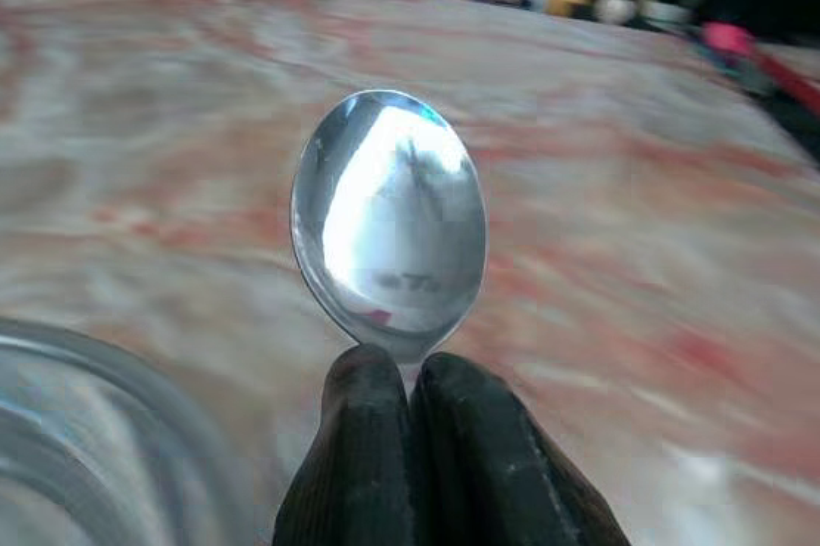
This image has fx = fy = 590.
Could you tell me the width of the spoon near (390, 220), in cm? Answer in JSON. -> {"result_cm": 4.8}
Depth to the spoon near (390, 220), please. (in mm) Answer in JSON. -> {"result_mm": 123}
